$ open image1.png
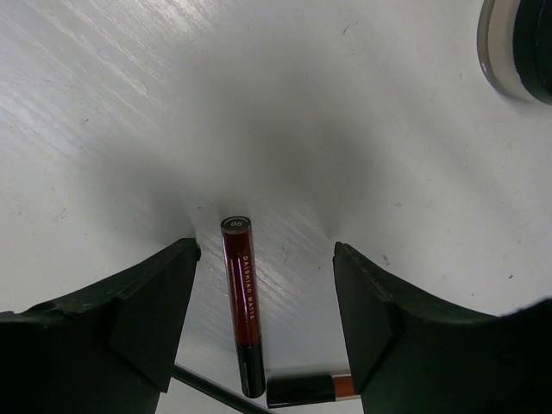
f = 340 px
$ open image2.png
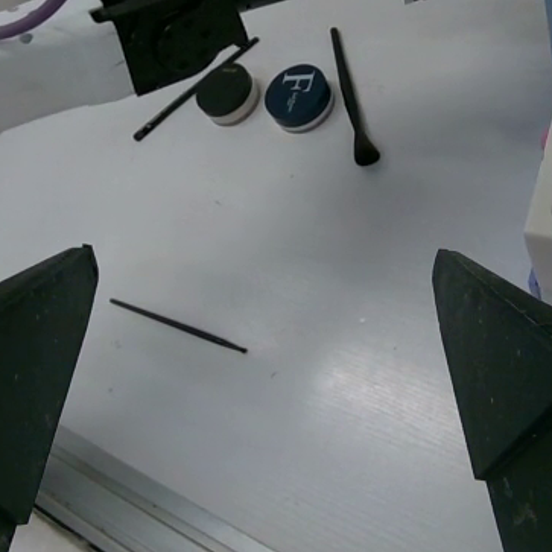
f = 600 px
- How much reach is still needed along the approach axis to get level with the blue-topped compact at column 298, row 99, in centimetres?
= 34.0
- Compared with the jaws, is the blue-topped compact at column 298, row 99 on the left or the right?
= right
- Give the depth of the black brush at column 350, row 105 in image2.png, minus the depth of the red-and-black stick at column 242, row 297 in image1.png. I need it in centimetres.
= 39.7
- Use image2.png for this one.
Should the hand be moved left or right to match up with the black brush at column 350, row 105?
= right
